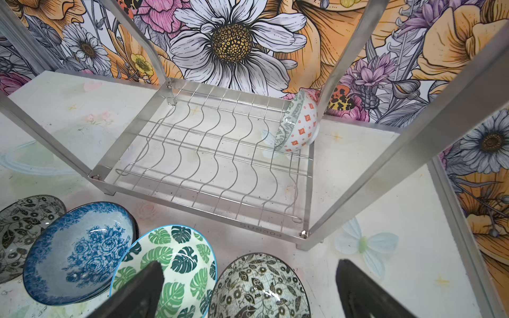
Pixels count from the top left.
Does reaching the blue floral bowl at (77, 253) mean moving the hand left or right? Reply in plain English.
To center on the blue floral bowl at (77, 253), the arm must translate left.
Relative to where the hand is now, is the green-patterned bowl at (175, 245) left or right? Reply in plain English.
From the hand's current position, the green-patterned bowl at (175, 245) is to the left.
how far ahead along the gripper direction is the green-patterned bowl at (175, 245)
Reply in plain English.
The green-patterned bowl at (175, 245) lies ahead of the gripper tips, along the gripper axis, by 13.0 cm.
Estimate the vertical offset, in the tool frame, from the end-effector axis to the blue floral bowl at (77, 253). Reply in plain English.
The gripper's vertical error to the blue floral bowl at (77, 253), expressed in its own frame, is 13.3 cm down.
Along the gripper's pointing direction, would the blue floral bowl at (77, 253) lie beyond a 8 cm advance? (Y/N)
Y.
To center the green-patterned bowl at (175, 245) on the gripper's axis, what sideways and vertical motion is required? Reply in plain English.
To line the gripper up with the green-patterned bowl at (175, 245) in its own frame, it should move 10.8 cm to the left and 13.0 cm down.
